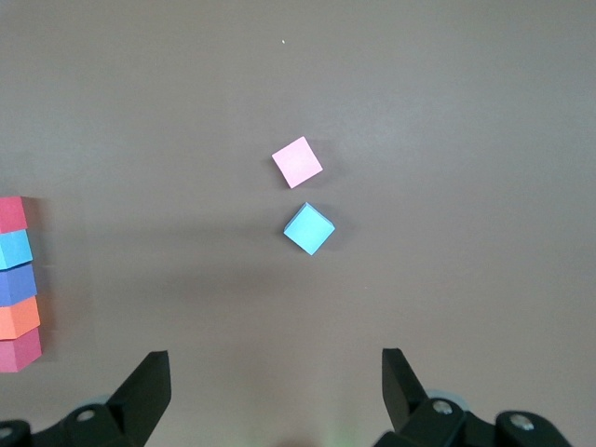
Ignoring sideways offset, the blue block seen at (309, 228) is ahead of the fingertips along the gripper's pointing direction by 42.8 centimetres.
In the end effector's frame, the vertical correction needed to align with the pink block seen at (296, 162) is 11.0 centimetres up.
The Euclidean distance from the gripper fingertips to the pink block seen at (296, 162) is 43.8 centimetres.
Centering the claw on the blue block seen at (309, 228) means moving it 3.0 centimetres right and 0.4 centimetres up.
